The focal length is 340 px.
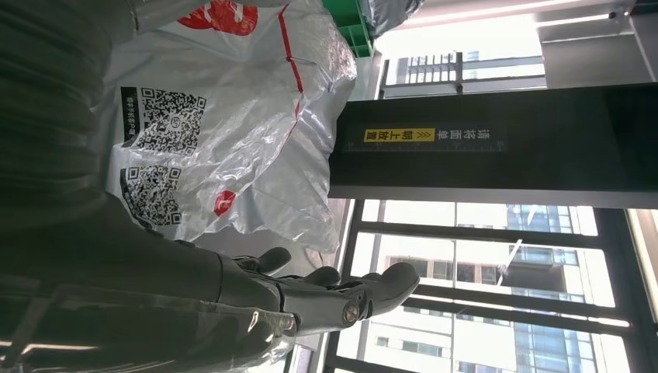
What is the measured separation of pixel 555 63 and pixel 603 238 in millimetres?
1703

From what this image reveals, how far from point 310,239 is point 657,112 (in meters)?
0.391

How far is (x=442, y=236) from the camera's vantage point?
3.151 meters

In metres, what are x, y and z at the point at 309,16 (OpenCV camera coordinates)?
(-0.014, -0.137, 0.261)

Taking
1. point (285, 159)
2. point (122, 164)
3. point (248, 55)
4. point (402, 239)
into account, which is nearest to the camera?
point (122, 164)

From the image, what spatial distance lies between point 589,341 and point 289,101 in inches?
118.73

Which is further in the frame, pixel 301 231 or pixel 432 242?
pixel 432 242

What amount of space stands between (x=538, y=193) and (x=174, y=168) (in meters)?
0.357

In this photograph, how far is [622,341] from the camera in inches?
88.37

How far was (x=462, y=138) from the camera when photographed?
0.408 m

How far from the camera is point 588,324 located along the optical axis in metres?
2.365

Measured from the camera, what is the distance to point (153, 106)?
0.500 feet

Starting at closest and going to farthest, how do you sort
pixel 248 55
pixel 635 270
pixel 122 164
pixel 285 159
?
pixel 122 164, pixel 248 55, pixel 285 159, pixel 635 270

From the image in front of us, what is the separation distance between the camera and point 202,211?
195 millimetres

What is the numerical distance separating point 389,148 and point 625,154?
0.247 metres

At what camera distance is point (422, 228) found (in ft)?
10.718

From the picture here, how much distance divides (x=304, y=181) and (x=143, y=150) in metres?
0.189

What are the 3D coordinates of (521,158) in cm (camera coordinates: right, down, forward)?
(21.7, -3.7, 37.3)

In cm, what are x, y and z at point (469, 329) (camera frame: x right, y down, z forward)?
(113.8, 111.1, 265.8)

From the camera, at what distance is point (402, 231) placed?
333.0cm

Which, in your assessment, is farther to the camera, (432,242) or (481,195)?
(432,242)

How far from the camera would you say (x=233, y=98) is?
7.37 inches

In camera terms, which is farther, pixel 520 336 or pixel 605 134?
pixel 520 336
